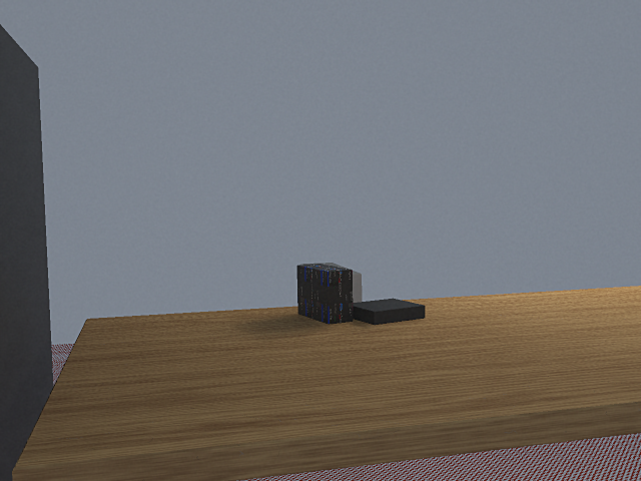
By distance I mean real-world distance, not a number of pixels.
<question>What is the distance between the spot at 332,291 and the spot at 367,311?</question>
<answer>~61 millimeters.</answer>
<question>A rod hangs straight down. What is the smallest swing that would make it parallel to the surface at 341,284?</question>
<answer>~0 degrees.</answer>
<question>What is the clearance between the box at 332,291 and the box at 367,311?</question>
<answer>~9 millimeters.</answer>
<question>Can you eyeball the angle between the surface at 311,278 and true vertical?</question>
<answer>~0 degrees.</answer>
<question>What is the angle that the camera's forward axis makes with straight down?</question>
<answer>~86 degrees.</answer>
